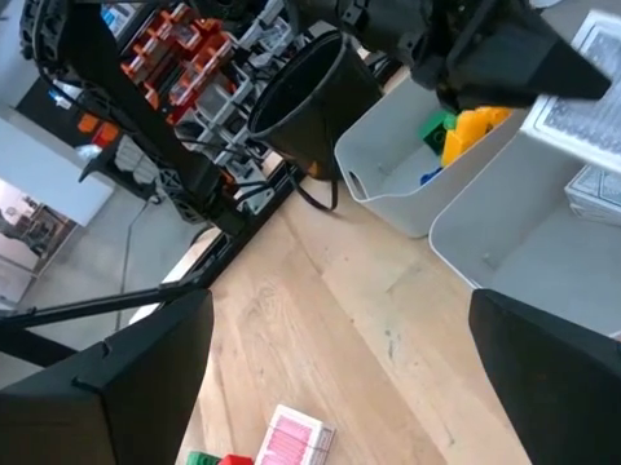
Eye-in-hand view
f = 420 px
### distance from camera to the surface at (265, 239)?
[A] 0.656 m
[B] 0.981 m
[A]

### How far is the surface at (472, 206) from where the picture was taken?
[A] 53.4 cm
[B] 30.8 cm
[B]

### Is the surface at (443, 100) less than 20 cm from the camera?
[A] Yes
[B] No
[B]

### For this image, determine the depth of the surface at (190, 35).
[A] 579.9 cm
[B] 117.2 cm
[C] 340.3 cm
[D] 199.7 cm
[D]

